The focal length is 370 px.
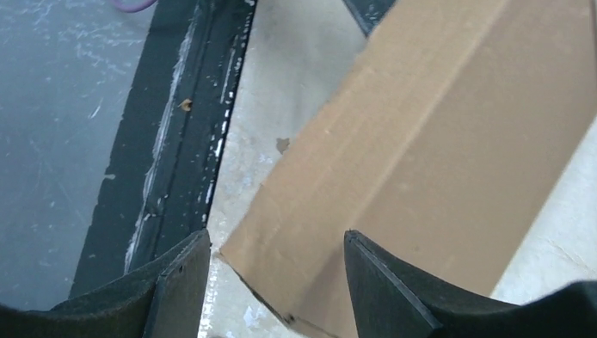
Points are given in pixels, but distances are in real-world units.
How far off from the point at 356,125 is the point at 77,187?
0.317 meters

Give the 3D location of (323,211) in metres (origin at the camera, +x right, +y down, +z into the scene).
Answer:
(0.010, 0.018, 0.157)

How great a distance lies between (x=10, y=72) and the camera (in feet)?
1.322

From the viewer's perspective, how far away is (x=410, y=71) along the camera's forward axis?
0.170m

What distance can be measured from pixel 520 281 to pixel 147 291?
326 millimetres

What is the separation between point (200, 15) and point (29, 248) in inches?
11.64

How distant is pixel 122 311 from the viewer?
67 millimetres

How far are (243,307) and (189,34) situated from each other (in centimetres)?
28.4

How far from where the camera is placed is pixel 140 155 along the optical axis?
364 mm

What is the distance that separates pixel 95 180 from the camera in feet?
1.189

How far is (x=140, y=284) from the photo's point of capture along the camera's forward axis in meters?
0.087

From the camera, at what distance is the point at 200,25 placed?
0.398 metres

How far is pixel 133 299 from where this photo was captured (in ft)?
0.246

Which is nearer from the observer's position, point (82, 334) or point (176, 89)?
point (82, 334)

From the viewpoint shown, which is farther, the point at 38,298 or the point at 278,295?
the point at 38,298

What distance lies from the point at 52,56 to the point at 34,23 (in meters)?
0.056

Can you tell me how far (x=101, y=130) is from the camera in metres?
0.375

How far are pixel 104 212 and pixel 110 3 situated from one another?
0.240 meters

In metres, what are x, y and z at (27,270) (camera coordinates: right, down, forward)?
(-0.260, 0.098, 0.346)

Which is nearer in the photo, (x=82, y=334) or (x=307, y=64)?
(x=82, y=334)

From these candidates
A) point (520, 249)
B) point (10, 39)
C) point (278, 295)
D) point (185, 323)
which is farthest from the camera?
point (10, 39)

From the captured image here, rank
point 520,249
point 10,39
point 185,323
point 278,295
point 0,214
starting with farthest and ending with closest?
point 10,39, point 0,214, point 520,249, point 278,295, point 185,323

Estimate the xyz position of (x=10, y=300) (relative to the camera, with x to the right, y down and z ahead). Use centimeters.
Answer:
(-27.3, 12.5, 34.0)
